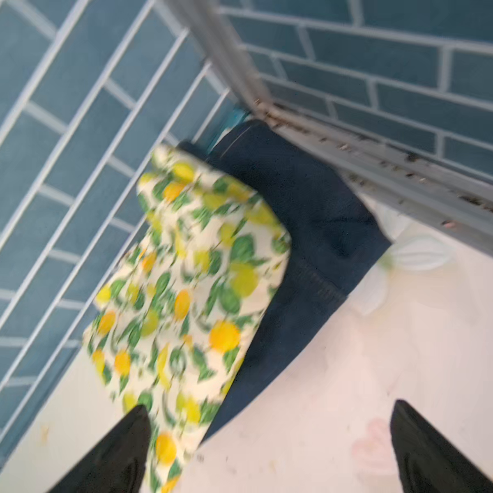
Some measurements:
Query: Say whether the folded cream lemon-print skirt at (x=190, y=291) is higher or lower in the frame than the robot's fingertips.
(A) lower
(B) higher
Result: (B) higher
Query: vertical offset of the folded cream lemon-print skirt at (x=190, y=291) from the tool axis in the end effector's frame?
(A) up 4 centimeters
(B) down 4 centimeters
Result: (B) down 4 centimeters
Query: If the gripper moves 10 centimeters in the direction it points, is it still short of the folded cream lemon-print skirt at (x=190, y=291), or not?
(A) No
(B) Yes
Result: (B) Yes
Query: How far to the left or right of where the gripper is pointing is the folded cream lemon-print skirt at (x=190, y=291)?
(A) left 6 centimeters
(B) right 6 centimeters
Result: (A) left 6 centimeters
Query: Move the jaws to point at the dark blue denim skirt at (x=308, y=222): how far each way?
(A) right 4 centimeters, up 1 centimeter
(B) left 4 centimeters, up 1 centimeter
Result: (A) right 4 centimeters, up 1 centimeter
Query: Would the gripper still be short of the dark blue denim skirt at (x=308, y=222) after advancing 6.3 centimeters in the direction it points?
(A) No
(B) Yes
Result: (B) Yes
